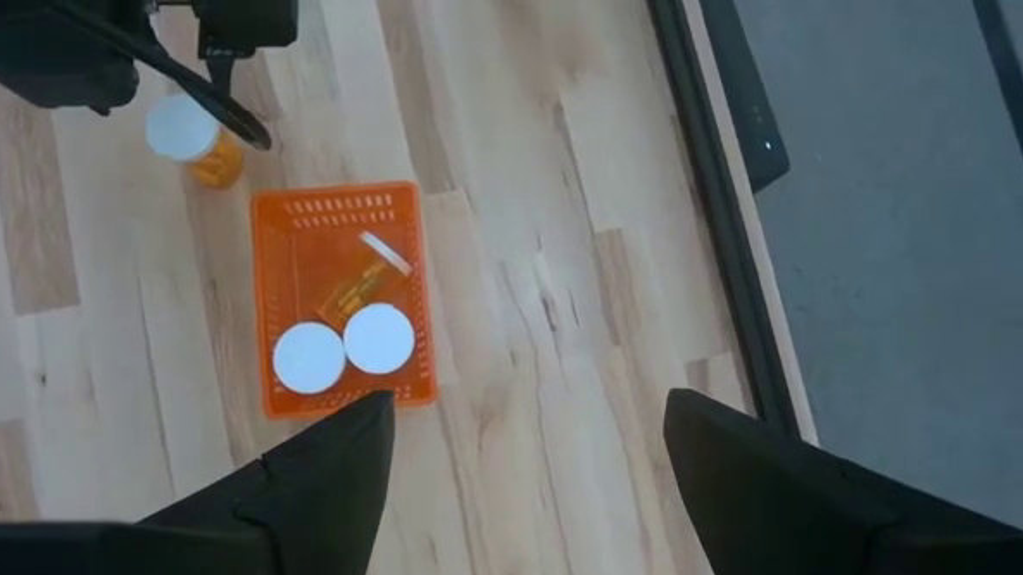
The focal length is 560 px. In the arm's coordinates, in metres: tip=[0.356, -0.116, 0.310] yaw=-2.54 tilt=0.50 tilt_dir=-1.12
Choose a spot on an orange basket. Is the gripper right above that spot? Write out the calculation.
Orange basket: at (309, 221)
Spot straight below the gripper: (454, 393)
Gap right in the picture ≈ -0.109 m
Gap up in the picture ≈ 0.124 m
Picture right, in the arm's axes = (cos(yaw), sin(yaw)) = (cos(-2.54), sin(-2.54)) = (-0.824, -0.566)
Picture up, in the arm's axes = (-sin(yaw), cos(yaw)) = (0.566, -0.824)
Move = gap right × picture right + gap up × picture up = -0.109 × (-0.824, -0.566) + 0.124 × (0.566, -0.824) = (0.160, -0.040) m
Goal = tip + move = (0.356, -0.116) + (0.160, -0.040) = (0.516, -0.156) m
Distance to move = √(0.160² + (-0.040)²) = 0.165 m
Lined up (within 0.02 m)? 0.165 ≥ 0.02, so no
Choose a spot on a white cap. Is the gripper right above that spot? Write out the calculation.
White cap: at (183, 128)
Spot straight below the gripper: (454, 393)
Gap right in the picture ≈ -0.184 m
Gap up in the picture ≈ 0.172 m
Picture right, in the arm's axes = (cos(yaw), sin(yaw)) = (cos(-2.54), sin(-2.54)) = (-0.824, -0.566)
Picture up, in the arm's axes = (-sin(yaw), cos(yaw)) = (0.566, -0.824)
Move = gap right × picture right + gap up × picture up = -0.184 × (-0.824, -0.566) + 0.172 × (0.566, -0.824) = (0.249, -0.038) m
Goal = tip + move = (0.356, -0.116) + (0.249, -0.038) = (0.605, -0.154) m
Distance to move = √(0.249² + (-0.038)²) = 0.252 m
Lined up (within 0.02 m)? 0.252 ≥ 0.02, so no
